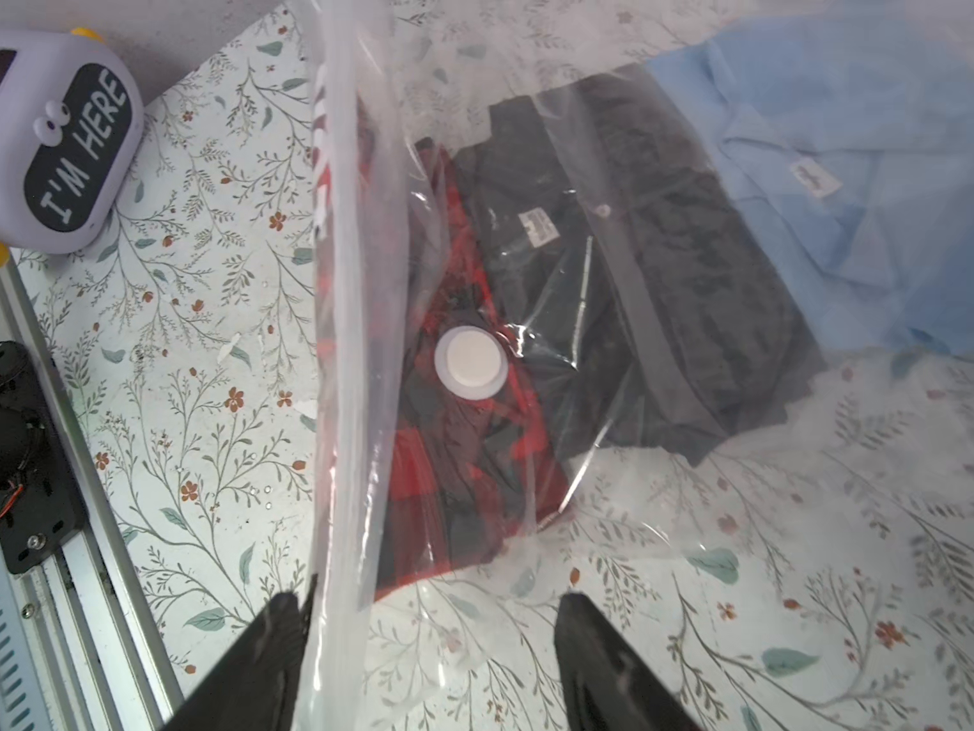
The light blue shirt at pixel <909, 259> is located 43cm from the end effector's fingertips.
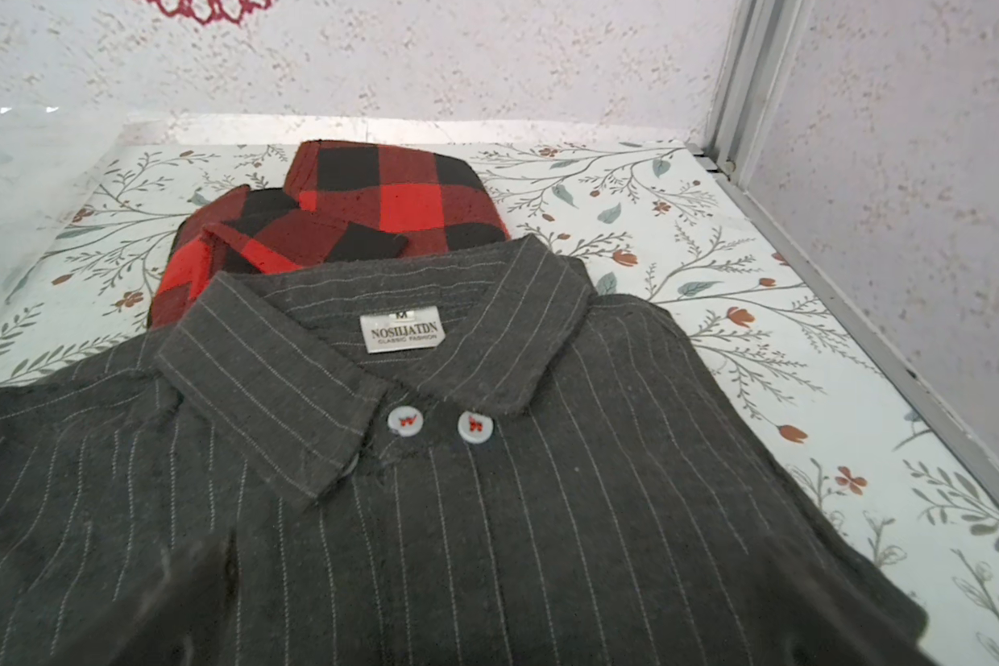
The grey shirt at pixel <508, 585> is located 5cm from the end effector's fingertips.
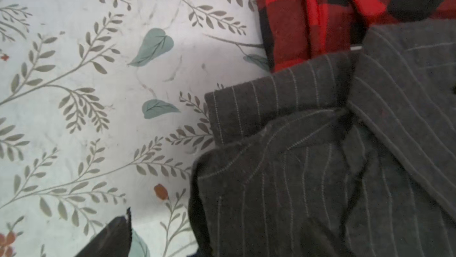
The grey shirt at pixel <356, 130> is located 9cm from the end effector's fingertips.
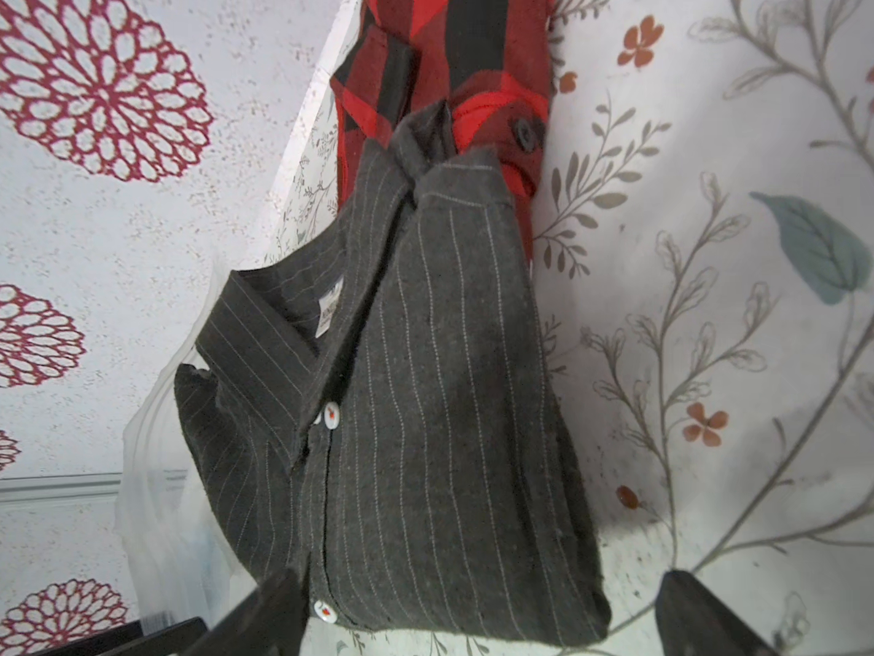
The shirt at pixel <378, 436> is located 7cm from the end effector's fingertips.
